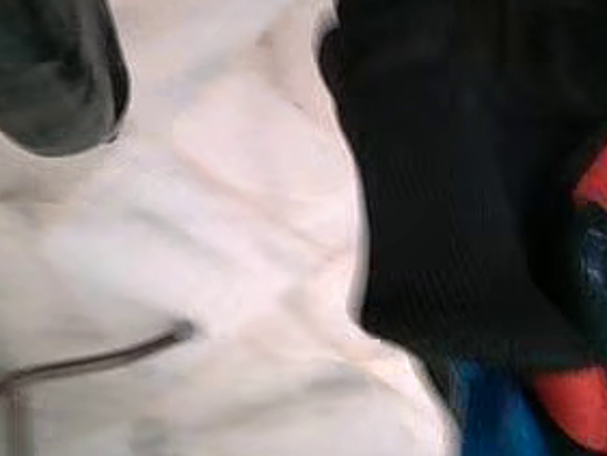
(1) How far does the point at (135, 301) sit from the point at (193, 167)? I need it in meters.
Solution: About 0.220 m apart.
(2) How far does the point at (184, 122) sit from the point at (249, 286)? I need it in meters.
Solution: About 0.230 m apart.
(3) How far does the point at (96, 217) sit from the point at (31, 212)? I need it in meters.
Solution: About 0.081 m apart.
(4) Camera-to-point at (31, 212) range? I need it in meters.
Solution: I'd estimate 1.045 m.
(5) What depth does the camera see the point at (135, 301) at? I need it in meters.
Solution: Roughly 1.104 m from the viewpoint.
